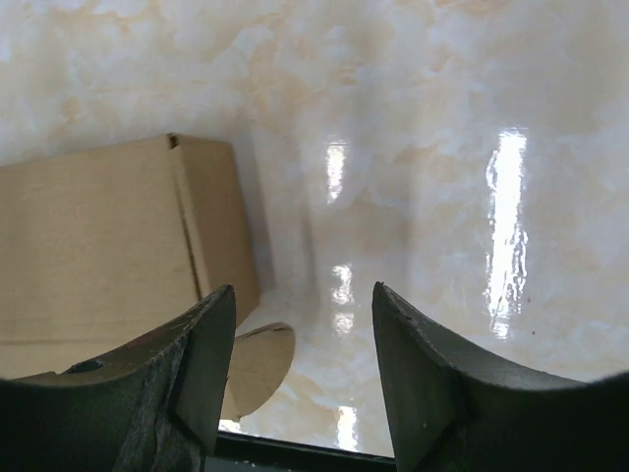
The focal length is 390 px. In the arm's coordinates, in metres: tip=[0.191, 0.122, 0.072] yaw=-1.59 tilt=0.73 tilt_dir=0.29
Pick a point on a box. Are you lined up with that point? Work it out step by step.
Box: pixel (119, 235)
Spot straight below the gripper: (336, 256)
Gap right in the image: about -0.088 m
Gap up in the image: about 0.016 m
Image right, in the arm's axes = (cos(yaw), sin(yaw)) = (cos(-1.59), sin(-1.59)) = (-0.019, -1.000)
Image up, in the arm's axes = (-sin(yaw), cos(yaw)) = (1.000, -0.019)
Move = gap right * image right + gap up * image up = -0.088 * (-0.019, -1.000) + 0.016 * (1.000, -0.019) = (0.018, 0.088) m
Target = tip + move = (0.191, 0.122) + (0.018, 0.088) = (0.209, 0.210) m
Distance to move = sqrt(0.018^2 + 0.088^2) = 0.090 m
Lined up (within 0.02 m)? 0.090 >= 0.02, so no
